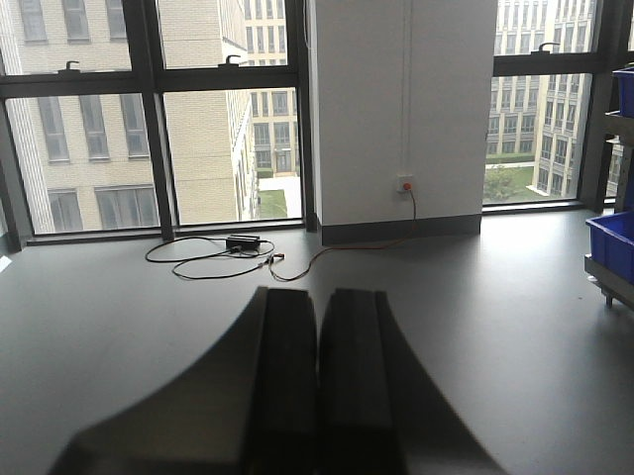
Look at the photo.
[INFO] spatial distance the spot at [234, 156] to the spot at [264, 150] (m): 0.17
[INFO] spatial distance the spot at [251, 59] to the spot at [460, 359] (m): 1.73
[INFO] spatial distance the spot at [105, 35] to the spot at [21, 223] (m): 1.05
